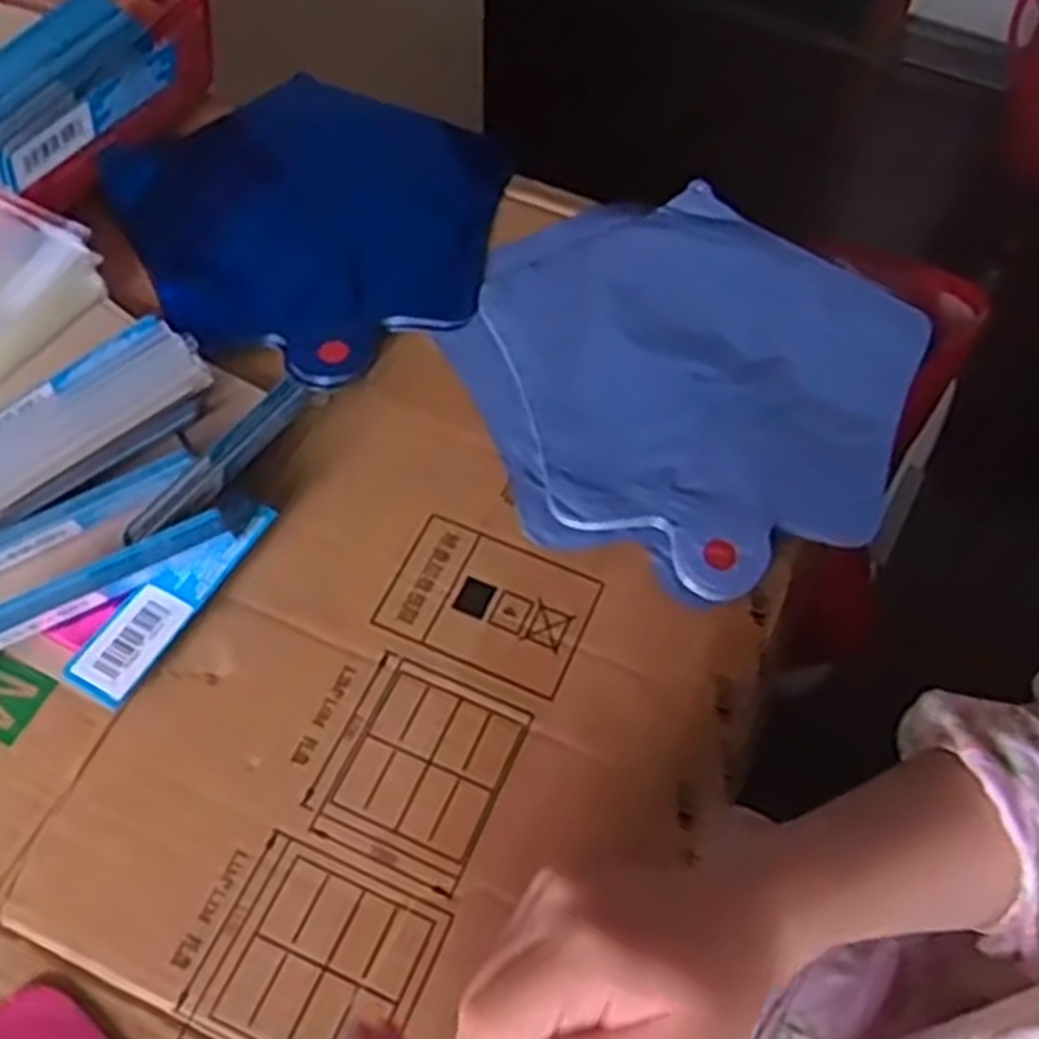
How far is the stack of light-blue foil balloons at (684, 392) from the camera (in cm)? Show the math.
Endpoints: (483, 278), (884, 513)
True size ≈ 24.8 cm
Size in pixels = √((884 − 483)² + (513 − 278)²) = 465 px
Focal length ≈ 1050 px
Depth = focal length × true size ÷ size in pixels = 1050 × 24.8 ÷ 465 = 56.0 cm
